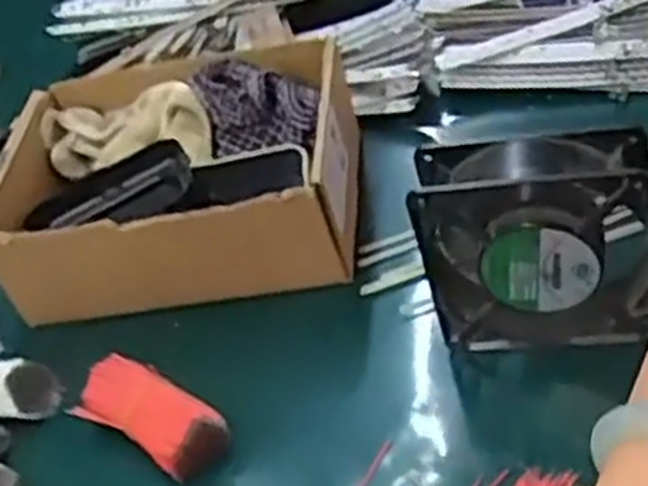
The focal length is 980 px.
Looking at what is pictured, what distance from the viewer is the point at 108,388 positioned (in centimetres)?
56.4

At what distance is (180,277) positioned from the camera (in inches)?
24.23

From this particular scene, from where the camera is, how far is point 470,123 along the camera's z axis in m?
0.72

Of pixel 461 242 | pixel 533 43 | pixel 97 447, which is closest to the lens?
pixel 461 242

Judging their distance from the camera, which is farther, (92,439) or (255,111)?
(255,111)

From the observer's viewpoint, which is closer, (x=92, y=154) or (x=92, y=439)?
(x=92, y=439)

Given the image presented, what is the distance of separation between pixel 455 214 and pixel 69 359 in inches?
10.60

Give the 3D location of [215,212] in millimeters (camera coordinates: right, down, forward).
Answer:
(-61, -18, 568)

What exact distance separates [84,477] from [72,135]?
9.60 inches

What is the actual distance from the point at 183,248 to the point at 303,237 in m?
0.07

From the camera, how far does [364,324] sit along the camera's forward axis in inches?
23.23

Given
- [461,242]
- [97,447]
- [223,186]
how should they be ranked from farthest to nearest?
1. [223,186]
2. [97,447]
3. [461,242]

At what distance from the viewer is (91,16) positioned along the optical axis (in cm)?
87.3

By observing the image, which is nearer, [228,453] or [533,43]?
[228,453]

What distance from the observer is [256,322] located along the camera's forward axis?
0.61 metres

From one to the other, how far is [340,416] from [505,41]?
0.33 m

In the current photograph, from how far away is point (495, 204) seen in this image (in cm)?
49.4

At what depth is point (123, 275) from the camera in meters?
0.61

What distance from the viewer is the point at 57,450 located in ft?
1.88

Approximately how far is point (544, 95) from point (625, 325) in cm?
23.9

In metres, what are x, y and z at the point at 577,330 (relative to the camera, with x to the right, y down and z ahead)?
(0.138, 0.047, 0.528)

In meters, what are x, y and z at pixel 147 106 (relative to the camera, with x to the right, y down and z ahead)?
(-0.121, -0.095, 0.683)

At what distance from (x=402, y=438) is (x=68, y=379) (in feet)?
0.70
